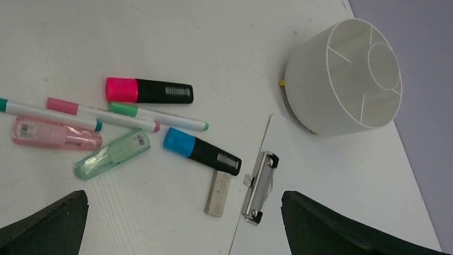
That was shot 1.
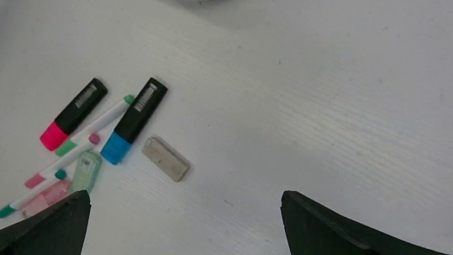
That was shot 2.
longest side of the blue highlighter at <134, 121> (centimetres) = 10.4
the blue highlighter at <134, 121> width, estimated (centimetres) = 2.7
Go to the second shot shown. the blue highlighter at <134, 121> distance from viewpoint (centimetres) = 35.8
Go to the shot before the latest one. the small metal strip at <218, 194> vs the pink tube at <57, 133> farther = small metal strip
